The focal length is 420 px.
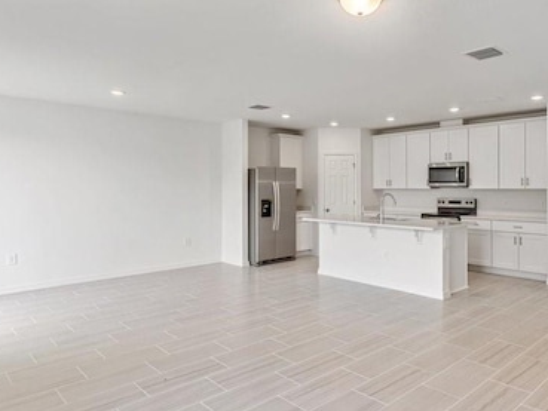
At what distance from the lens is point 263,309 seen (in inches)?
184

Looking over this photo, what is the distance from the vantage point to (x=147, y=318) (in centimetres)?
458

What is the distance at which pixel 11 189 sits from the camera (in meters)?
5.86

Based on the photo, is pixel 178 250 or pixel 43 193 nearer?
pixel 43 193

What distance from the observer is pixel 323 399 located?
2675 millimetres

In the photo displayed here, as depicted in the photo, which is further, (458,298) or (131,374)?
(458,298)

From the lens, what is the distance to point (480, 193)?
6685 mm

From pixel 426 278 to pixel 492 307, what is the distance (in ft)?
2.70

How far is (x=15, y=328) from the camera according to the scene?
14.6 ft

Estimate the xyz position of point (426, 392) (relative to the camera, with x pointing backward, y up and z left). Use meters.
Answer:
(-2.65, -1.22, -1.01)

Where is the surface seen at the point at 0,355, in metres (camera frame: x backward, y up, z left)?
(-3.78, -1.20, 2.16)

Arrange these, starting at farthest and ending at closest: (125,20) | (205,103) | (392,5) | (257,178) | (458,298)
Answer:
(257,178) > (205,103) > (458,298) > (125,20) > (392,5)

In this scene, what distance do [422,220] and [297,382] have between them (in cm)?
325

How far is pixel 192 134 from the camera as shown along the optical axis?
24.0 ft

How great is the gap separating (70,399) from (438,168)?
6.00 m

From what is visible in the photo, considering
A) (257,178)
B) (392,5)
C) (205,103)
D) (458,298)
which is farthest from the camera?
(257,178)

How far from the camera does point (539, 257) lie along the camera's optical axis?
541 cm

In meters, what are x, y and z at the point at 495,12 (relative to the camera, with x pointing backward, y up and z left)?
(-2.46, 1.26, -1.44)

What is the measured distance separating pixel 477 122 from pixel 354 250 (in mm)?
3073

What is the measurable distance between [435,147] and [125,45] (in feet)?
17.3

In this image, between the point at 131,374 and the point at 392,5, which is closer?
the point at 392,5

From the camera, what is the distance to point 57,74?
178 inches

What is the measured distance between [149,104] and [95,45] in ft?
8.09
